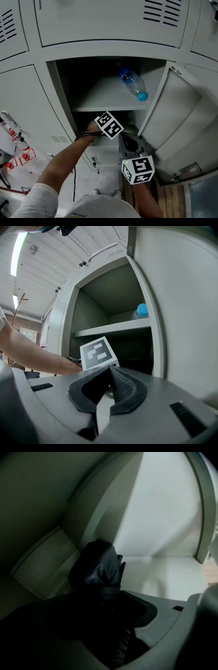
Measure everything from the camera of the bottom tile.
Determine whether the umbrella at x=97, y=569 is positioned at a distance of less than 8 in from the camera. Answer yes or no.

Yes.

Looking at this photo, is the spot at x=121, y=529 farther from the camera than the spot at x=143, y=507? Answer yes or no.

Yes.

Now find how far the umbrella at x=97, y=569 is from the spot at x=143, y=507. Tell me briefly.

The spot at x=143, y=507 and the umbrella at x=97, y=569 are 5.0 in apart.

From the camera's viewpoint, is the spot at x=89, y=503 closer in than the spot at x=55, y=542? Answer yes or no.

Yes.

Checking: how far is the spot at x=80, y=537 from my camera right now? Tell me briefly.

The camera sees the spot at x=80, y=537 at a depth of 8.6 in.

